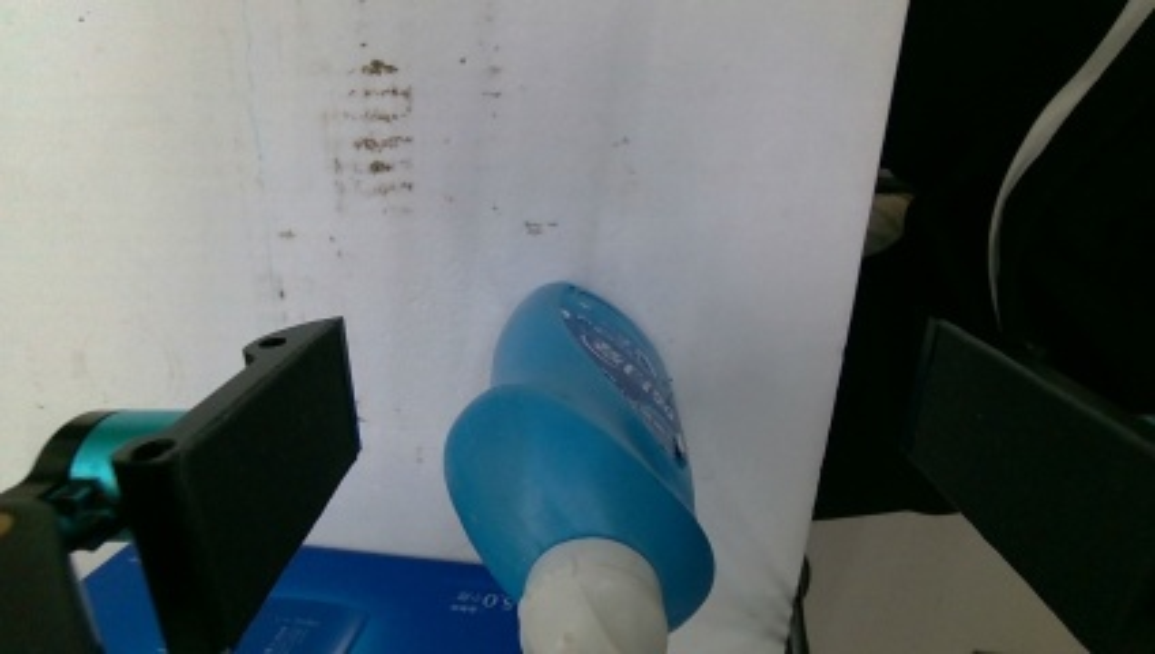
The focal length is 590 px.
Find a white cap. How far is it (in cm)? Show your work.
Location: (592, 600)
Endpoints: (524, 595), (660, 595)
Apparent span = 660 - 524 = 136 px
Physical span ~ 3.1 cm
Depth = focal length * physical span / apparent span = 590 * 3.1 / 136 = 13.4 cm
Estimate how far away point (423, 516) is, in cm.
34.4
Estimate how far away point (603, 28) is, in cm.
27.2
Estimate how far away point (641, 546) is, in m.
0.145
